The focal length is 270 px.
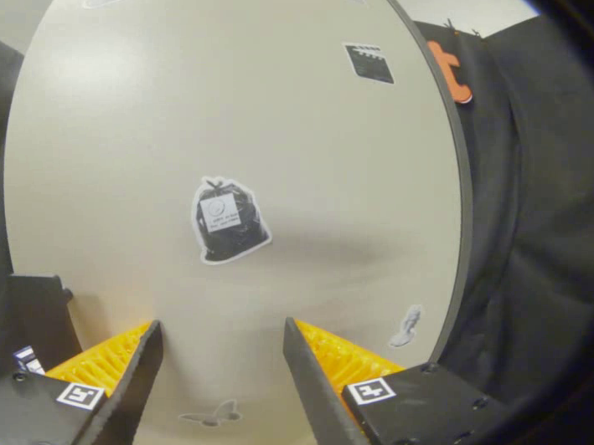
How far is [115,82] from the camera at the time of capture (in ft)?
0.384

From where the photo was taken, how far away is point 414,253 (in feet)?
0.622

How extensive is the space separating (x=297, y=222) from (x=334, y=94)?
0.100m

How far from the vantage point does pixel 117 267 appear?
0.410 feet

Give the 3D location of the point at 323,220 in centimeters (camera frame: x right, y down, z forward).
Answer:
(1.6, -0.1, 16.2)

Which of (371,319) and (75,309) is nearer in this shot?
(75,309)

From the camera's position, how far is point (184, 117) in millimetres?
133

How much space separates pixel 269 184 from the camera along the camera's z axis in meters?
0.150

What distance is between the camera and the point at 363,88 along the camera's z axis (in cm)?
17.2

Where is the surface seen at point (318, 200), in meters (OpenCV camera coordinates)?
(0.013, -0.015, 0.161)

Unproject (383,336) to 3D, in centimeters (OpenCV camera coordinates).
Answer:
(7.1, 9.7, 18.6)

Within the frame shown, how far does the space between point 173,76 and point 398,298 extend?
8.90 inches

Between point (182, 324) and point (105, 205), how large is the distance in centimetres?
9.0

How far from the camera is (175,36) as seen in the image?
0.416 feet

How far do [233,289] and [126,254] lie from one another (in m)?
0.064

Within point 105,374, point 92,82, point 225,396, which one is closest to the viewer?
point 105,374

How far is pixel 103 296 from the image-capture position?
122 millimetres

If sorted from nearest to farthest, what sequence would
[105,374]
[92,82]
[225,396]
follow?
[105,374] < [92,82] < [225,396]

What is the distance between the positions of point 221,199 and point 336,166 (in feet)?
0.238

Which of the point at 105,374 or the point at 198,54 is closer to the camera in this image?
the point at 105,374

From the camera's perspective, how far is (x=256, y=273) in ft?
0.493

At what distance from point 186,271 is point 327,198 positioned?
0.094 m
